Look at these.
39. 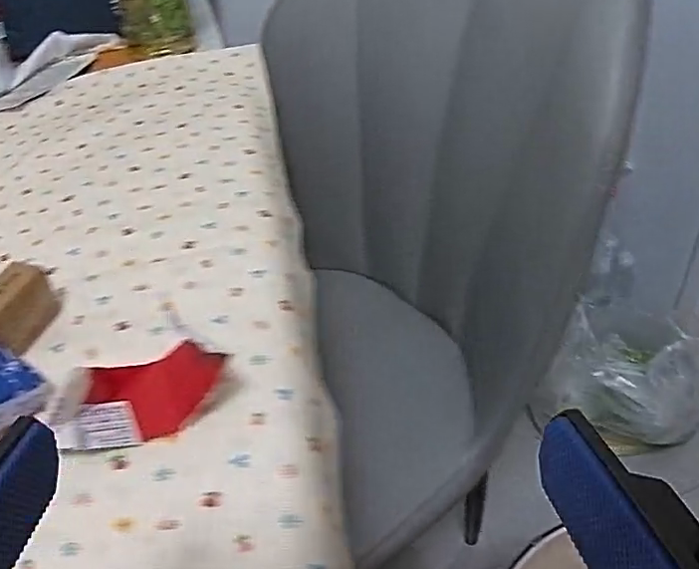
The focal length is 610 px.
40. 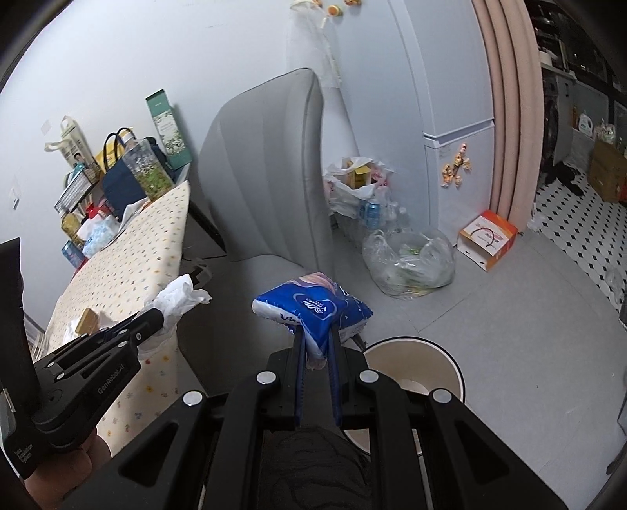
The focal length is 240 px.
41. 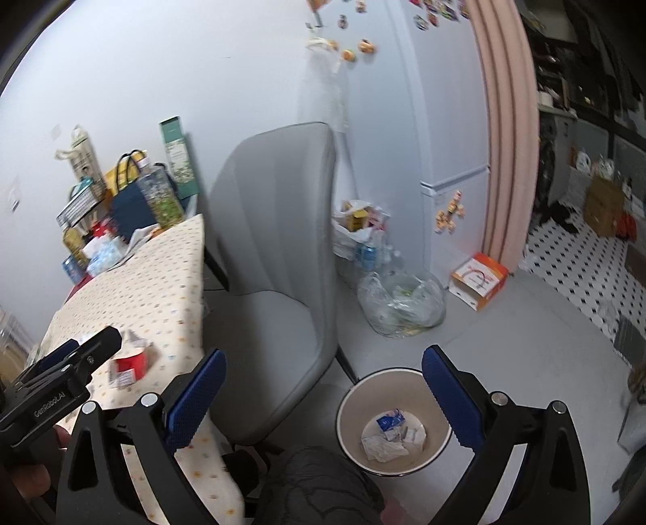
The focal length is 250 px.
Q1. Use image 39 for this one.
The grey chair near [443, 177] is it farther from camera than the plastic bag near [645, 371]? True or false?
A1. false

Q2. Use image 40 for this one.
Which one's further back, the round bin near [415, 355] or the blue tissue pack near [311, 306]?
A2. In terms of distance to the camera, between the round bin near [415, 355] and the blue tissue pack near [311, 306] the larger belongs to the round bin.

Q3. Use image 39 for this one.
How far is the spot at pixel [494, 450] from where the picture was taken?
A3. The scene depth at the spot at pixel [494, 450] is 0.599 metres.

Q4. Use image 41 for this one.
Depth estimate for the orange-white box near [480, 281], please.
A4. The distance between the camera and the orange-white box near [480, 281] comes out to 1.006 metres.

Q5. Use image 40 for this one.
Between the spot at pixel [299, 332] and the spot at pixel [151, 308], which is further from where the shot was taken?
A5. Seen from the camera, of the spot at pixel [151, 308] and the spot at pixel [299, 332] the further one is the spot at pixel [151, 308].

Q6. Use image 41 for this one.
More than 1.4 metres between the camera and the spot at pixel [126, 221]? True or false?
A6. false

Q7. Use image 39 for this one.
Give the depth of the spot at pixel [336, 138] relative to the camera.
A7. Looking through the camera, the spot at pixel [336, 138] is about 0.722 metres away.

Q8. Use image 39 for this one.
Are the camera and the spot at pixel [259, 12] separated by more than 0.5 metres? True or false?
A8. true

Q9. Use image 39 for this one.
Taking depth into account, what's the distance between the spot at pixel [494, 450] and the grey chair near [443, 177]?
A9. The segment joining the spot at pixel [494, 450] and the grey chair near [443, 177] has a length of 0.295 metres.

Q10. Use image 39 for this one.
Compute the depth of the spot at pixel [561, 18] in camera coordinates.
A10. From the lens, the spot at pixel [561, 18] is about 0.477 metres away.

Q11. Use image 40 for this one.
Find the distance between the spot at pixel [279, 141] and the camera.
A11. The distance from the camera to the spot at pixel [279, 141] is 0.413 metres.

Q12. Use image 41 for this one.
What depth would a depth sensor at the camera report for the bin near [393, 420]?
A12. The scene depth at the bin near [393, 420] is 0.605 metres.

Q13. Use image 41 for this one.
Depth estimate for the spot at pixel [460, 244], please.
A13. From the lens, the spot at pixel [460, 244] is about 1.021 metres away.

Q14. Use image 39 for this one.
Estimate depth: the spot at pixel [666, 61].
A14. Measured from the camera, the spot at pixel [666, 61] is 0.918 metres away.

